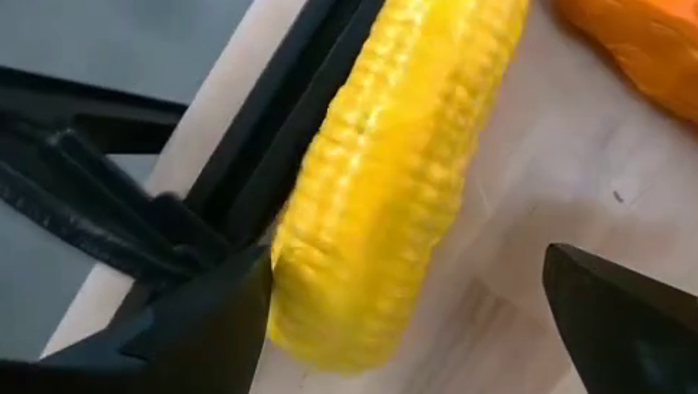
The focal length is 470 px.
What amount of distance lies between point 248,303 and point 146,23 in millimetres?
1209

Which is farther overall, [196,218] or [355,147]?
[196,218]

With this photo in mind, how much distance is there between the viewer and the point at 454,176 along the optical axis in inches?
4.46

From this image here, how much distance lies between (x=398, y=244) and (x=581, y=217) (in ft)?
0.197

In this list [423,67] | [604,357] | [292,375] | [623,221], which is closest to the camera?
[604,357]

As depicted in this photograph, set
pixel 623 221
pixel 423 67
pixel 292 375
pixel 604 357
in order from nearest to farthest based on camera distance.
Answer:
pixel 604 357 → pixel 423 67 → pixel 623 221 → pixel 292 375

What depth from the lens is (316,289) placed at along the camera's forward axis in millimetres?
110

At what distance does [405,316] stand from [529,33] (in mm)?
88

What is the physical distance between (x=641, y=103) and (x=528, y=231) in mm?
48

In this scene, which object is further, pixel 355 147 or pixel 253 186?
pixel 253 186

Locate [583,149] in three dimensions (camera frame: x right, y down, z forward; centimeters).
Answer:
(6.8, -1.4, 13.2)

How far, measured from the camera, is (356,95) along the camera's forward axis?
0.112m

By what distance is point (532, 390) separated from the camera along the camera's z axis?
13.9cm

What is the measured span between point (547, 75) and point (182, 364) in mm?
119

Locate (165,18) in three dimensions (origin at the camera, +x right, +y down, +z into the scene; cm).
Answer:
(-43.0, -42.0, 111.2)

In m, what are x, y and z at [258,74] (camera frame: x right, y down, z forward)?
(-0.028, -0.039, 0.149)

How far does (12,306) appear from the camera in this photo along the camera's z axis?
4.181 ft

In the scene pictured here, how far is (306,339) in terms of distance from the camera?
114 mm

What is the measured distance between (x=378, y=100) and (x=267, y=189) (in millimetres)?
50

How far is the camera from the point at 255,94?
14.4 cm

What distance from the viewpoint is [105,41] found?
1151mm

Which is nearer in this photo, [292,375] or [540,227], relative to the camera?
[540,227]

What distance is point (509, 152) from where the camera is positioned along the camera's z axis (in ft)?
0.448
